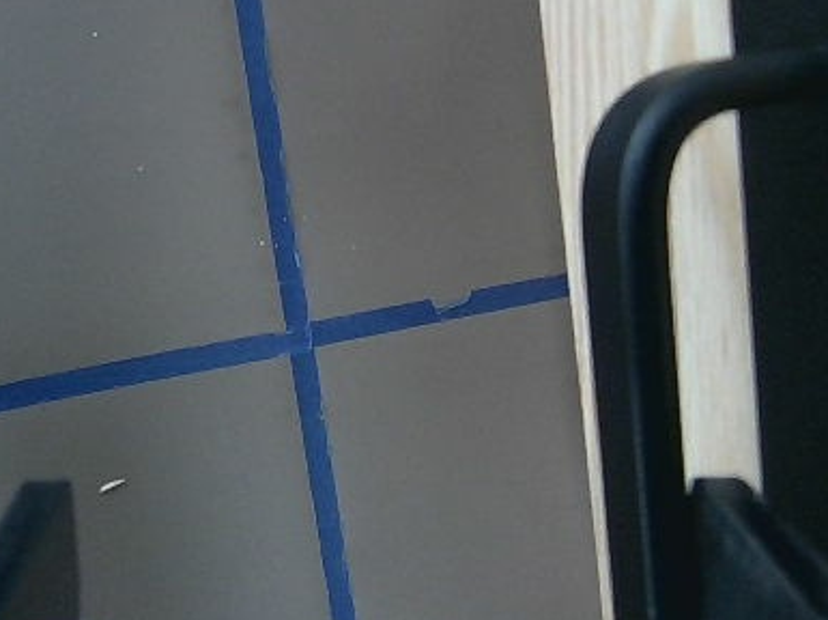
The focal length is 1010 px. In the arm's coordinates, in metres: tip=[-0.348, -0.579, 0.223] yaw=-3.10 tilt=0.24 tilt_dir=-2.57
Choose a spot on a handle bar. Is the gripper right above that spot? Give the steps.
Handle bar: pixel (631, 395)
Spot straight below the gripper: (224, 321)
Gap right in the image ≈ 0.029 m
Gap up in the image ≈ 0.023 m, after correcting for the viewing angle (in raw pixels, the point is below the landing spot)
Image right, in the arm's axes = (cos(yaw), sin(yaw)) = (cos(-3.10), sin(-3.10)) = (-0.999, -0.042)
Image up, in the arm's axes = (-sin(yaw), cos(yaw)) = (0.042, -0.999)
Move = gap right × image right + gap up × image up = 0.029 × (-0.999, -0.042) + 0.023 × (0.042, -0.999) = (-0.028, -0.024) m
Target = tip + move = (-0.348, -0.579) + (-0.028, -0.024) = (-0.376, -0.603) m
Distance to move = √((-0.028)² + (-0.024)²) = 0.037 m
Lined up (within 0.02 m)? 0.037 ≥ 0.02, so no
